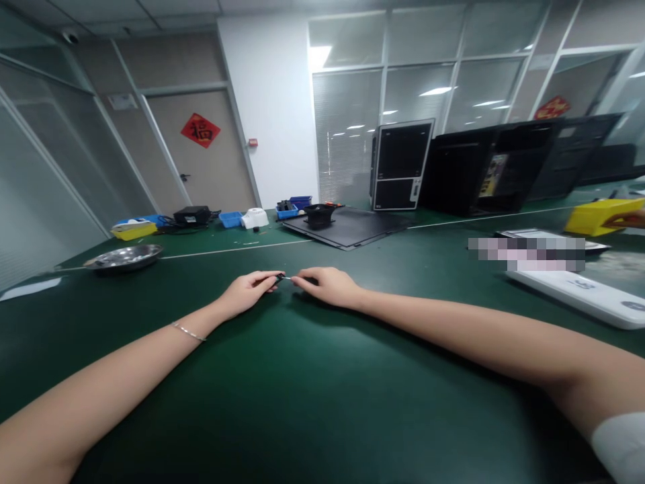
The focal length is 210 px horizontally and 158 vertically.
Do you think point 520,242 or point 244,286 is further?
point 520,242

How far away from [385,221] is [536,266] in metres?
0.418

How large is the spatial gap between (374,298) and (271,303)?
0.175 meters

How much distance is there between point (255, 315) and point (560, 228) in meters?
0.852

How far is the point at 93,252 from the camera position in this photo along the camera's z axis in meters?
0.706

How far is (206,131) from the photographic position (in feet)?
8.130

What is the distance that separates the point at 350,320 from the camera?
1.057 feet

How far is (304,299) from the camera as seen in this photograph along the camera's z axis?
377 millimetres

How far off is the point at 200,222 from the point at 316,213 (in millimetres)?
598

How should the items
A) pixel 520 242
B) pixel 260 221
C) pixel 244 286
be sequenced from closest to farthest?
pixel 244 286 → pixel 520 242 → pixel 260 221

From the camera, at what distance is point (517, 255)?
54.5cm

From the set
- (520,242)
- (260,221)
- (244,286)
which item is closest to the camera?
(244,286)

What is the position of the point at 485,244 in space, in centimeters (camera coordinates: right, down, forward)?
(39.9, 1.0, 59.1)

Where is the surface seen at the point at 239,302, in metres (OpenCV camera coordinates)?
(-0.132, 0.128, 0.317)

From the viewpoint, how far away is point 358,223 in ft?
2.646

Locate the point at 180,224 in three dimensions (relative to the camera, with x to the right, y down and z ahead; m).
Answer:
(-0.686, -0.111, 0.935)

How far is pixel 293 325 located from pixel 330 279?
0.109 m

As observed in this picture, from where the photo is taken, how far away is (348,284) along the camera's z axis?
13.50 inches

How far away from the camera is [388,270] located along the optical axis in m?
0.493

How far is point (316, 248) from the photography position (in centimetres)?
61.4

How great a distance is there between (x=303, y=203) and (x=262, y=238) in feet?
1.392
